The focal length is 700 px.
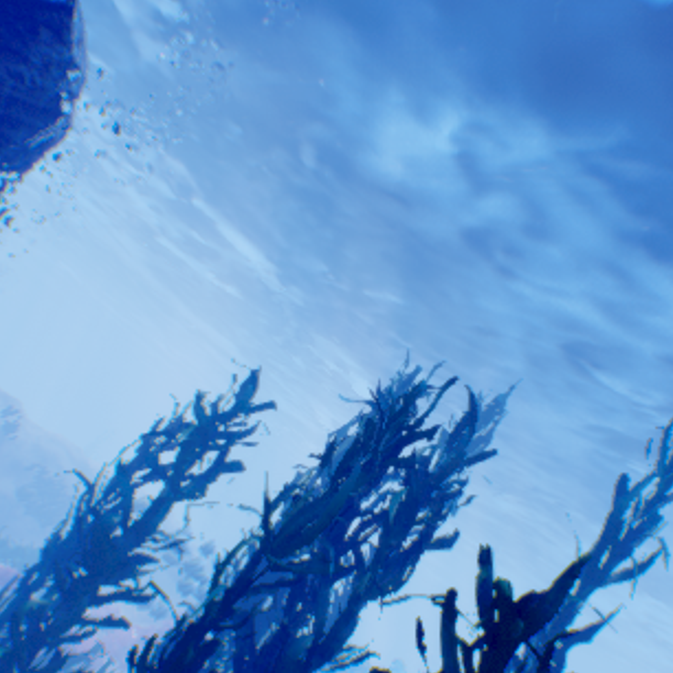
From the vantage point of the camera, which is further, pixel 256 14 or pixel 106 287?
pixel 106 287

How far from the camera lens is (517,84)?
11.4m

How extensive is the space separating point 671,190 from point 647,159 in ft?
2.09

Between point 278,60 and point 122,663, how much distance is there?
1522 cm

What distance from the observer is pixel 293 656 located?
5.09 m

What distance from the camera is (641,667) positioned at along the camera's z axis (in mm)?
44397

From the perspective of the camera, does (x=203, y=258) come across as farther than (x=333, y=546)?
Yes

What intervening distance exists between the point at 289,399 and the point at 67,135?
39557mm

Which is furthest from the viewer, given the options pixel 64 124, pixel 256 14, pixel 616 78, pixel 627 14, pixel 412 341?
pixel 412 341

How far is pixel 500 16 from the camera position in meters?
10.7

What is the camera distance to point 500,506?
3383cm

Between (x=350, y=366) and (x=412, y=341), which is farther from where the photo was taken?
(x=350, y=366)

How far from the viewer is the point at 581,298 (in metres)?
14.8

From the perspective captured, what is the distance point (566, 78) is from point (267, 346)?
29161mm

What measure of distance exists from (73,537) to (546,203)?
983cm

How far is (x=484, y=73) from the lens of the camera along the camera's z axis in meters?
11.8

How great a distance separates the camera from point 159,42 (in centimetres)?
1860

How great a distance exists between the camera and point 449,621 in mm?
3208

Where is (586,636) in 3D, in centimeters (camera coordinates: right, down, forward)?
(236, 283, 617)

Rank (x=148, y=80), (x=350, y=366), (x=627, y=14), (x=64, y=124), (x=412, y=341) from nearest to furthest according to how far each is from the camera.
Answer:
(x=64, y=124) → (x=627, y=14) → (x=148, y=80) → (x=412, y=341) → (x=350, y=366)

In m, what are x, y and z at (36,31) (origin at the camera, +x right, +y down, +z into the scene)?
(-2.76, -2.76, 7.15)

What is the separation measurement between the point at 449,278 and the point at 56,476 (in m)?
17.1

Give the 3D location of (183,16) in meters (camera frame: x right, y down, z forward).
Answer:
(-3.29, -6.91, 16.80)
